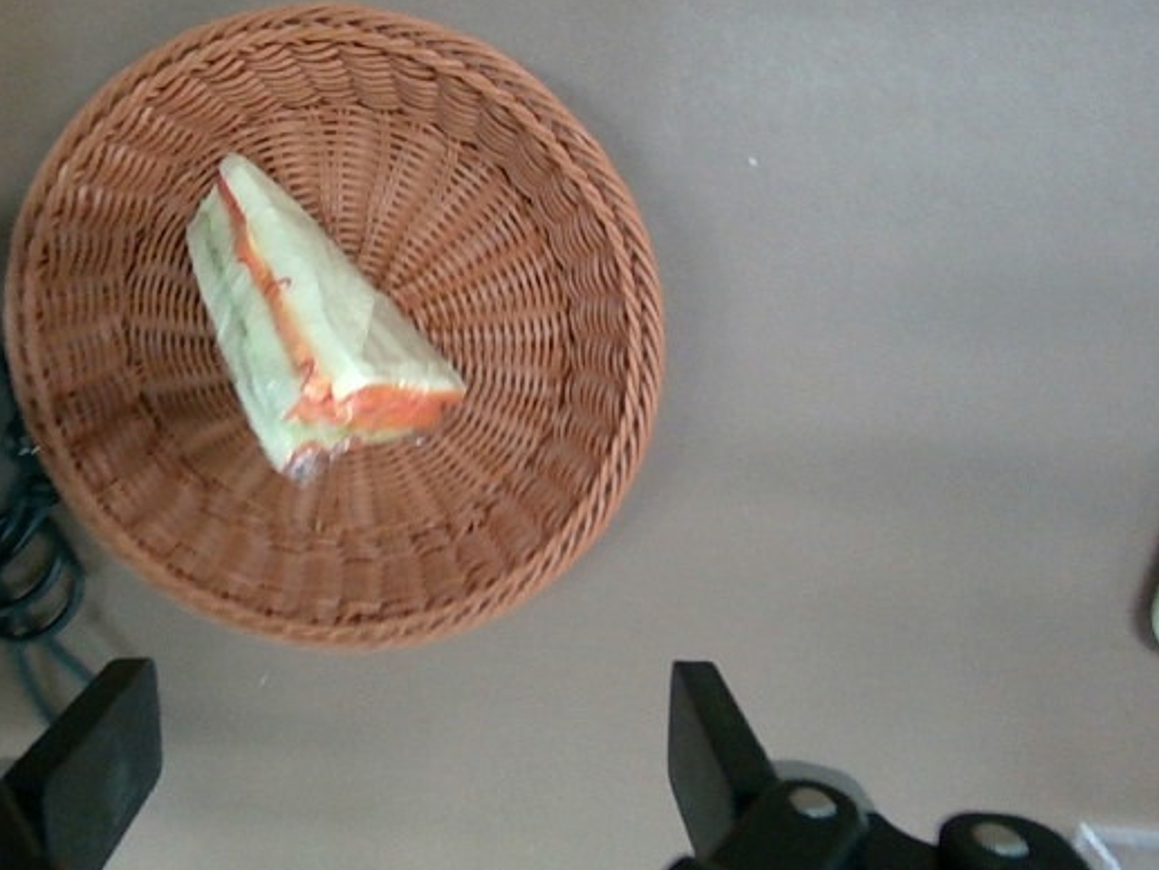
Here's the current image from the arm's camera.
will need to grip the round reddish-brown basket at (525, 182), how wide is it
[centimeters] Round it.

My estimate is 29 cm.

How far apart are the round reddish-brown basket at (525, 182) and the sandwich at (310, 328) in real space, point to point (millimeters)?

approx 129 mm

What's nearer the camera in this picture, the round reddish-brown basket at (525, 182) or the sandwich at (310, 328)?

The sandwich is nearer the lens.

